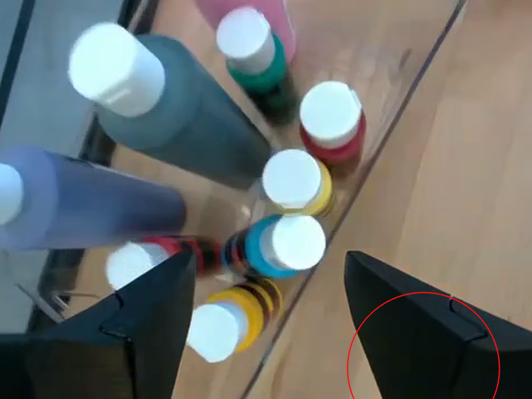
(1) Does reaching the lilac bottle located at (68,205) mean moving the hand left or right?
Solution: Left
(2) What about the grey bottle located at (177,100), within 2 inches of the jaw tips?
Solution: No
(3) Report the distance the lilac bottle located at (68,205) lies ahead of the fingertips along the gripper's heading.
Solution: 2.3 inches
